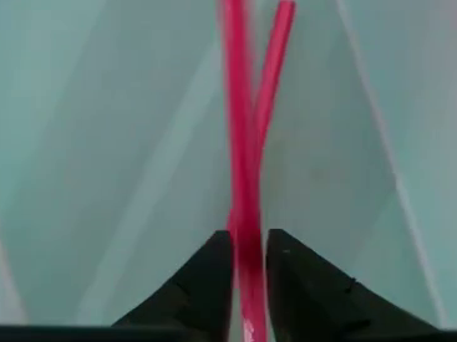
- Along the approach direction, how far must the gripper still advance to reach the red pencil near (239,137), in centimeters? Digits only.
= 6.6
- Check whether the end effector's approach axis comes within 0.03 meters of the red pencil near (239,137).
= Yes.
